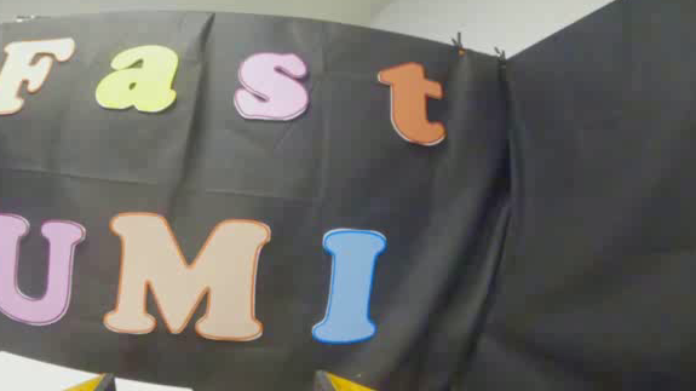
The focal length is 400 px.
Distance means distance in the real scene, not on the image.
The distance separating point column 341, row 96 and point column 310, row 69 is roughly 0.119 m.
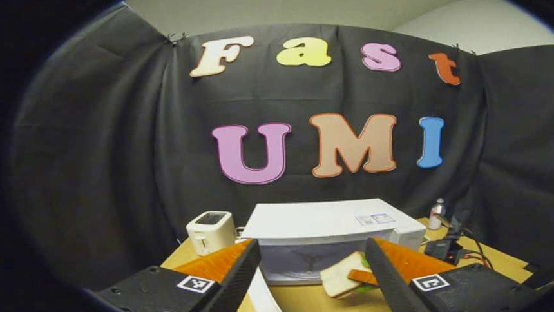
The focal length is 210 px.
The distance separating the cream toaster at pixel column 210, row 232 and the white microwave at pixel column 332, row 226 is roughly 0.420 m.
